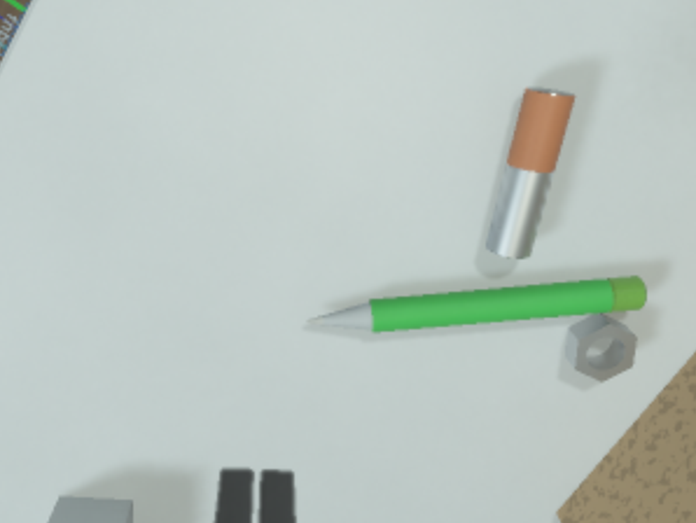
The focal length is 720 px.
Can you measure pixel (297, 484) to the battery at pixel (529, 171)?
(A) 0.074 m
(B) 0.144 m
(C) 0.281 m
B
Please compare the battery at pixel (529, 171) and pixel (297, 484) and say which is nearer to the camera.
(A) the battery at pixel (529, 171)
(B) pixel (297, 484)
A
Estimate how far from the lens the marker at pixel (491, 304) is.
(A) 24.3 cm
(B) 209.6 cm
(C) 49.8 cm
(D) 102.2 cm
A
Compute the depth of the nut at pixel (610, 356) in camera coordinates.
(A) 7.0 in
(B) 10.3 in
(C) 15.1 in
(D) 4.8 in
B
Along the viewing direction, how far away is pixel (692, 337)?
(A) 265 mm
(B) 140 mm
A
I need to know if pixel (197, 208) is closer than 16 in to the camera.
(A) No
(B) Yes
B
